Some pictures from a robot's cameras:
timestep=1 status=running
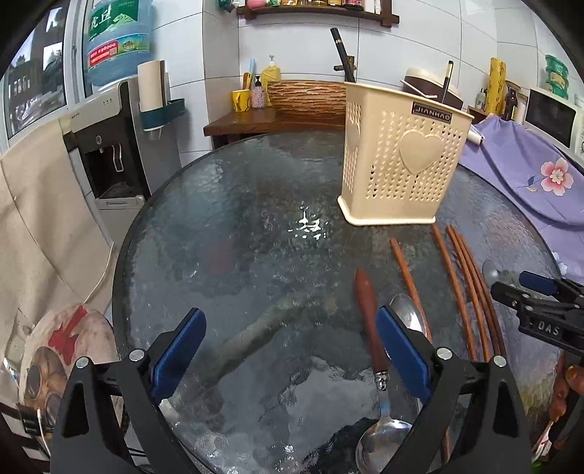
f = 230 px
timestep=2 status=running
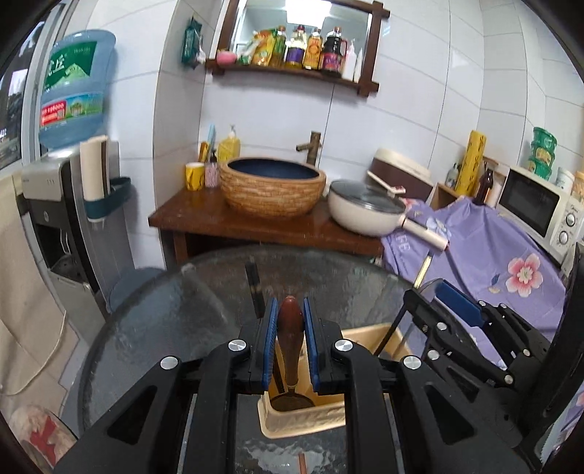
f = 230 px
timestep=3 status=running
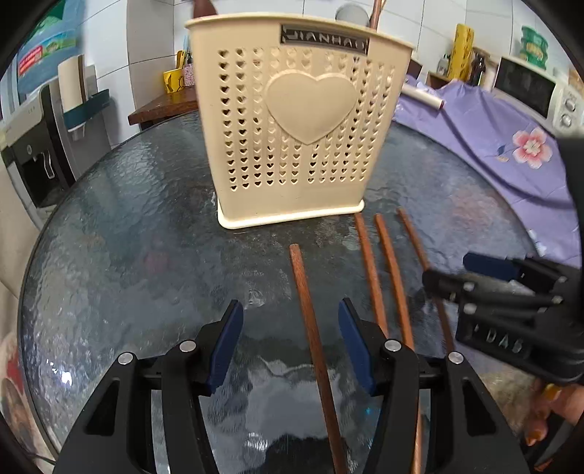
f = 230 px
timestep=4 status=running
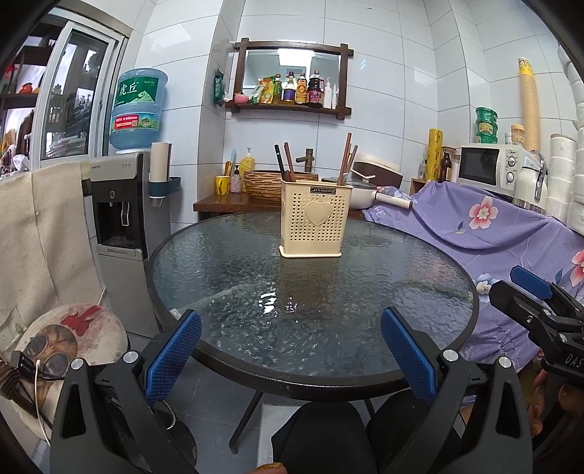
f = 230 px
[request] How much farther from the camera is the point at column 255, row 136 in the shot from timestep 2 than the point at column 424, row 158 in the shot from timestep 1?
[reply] 74.6 centimeters.
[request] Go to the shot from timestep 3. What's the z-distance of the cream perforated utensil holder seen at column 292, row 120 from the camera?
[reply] Around 12.1 centimeters.
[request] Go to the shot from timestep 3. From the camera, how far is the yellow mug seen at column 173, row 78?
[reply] Around 62.8 centimeters.
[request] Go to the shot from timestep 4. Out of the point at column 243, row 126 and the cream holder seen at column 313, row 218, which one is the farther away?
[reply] The point at column 243, row 126.
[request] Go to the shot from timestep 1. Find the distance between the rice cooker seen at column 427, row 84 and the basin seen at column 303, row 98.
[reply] Around 57.0 centimeters.
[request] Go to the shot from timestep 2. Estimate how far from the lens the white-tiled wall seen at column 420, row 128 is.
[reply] Around 89.4 centimeters.
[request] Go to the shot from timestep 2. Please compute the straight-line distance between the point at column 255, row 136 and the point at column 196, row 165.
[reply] Around 29.9 centimeters.
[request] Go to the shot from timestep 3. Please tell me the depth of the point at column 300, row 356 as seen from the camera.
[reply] Around 11.9 centimeters.
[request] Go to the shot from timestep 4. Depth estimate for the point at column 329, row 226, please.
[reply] Around 46.1 centimeters.
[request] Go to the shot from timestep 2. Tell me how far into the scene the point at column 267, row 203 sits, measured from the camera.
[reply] Around 66.0 centimeters.
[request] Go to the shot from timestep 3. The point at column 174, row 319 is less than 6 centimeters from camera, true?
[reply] No.
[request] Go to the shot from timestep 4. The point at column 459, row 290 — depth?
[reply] Around 36.0 centimeters.
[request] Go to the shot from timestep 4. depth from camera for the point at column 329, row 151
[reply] Around 132.2 centimeters.
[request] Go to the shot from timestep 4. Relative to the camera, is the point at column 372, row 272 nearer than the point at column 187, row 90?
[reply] Yes.
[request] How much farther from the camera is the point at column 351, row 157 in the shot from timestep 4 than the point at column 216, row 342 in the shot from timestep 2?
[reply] 15.3 centimeters.
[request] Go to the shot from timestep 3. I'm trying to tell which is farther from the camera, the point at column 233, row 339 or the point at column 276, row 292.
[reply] The point at column 276, row 292.
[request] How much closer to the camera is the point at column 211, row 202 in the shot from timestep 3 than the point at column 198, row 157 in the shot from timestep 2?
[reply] 75.6 centimeters.
